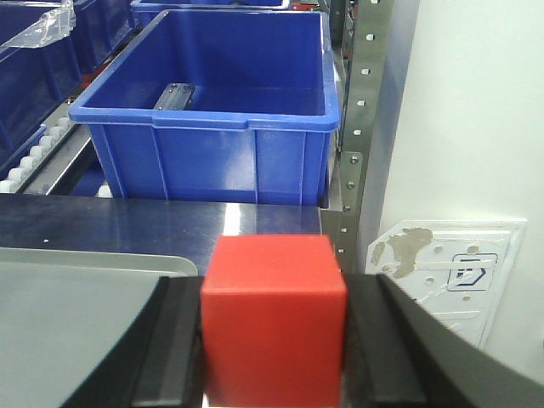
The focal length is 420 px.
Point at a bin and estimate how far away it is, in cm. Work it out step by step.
Position in the image: (244, 139)
Edge pixels: (77, 98), (338, 110)
Span in pixels = √((338 - 77)² + (110 - 98)²) = 261 px
Physical span ≈ 34.4 cm
Distance from the camera = focal length · physical span / span in pixels = 420 · 34.4 / 261 = 55.4 cm
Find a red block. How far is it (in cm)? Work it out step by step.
Position in the image: (274, 288)
Edge pixels: (202, 321), (343, 321)
Span in pixels = 343 - 202 = 141 px
Physical span ≈ 3.1 cm
Distance from the camera = focal length · physical span / span in pixels = 420 · 3.1 / 141 = 9.2 cm
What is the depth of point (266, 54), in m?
0.923
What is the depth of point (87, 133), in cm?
77.4
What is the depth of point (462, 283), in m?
0.916
